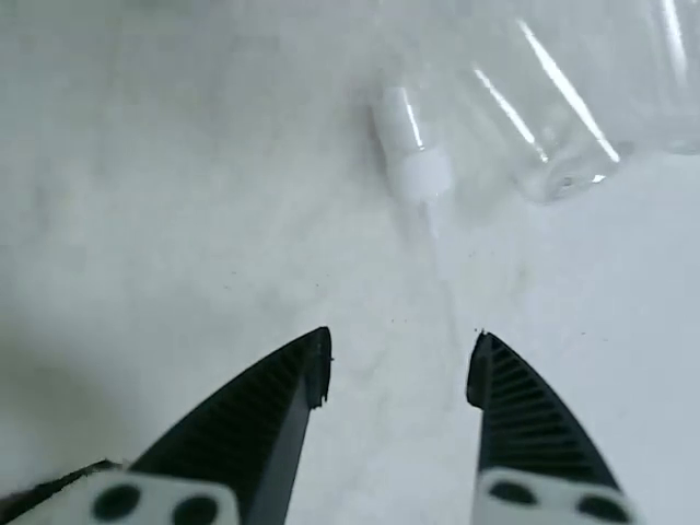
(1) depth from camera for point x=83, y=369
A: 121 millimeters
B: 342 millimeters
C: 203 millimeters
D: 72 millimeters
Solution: C: 203 millimeters
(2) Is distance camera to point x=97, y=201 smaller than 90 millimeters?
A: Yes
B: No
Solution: B: No
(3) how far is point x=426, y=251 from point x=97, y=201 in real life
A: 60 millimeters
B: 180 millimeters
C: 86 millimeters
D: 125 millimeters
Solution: D: 125 millimeters
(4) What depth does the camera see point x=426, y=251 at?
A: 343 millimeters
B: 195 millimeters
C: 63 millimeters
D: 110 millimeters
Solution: B: 195 millimeters
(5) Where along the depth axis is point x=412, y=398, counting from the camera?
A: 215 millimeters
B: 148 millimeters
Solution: A: 215 millimeters
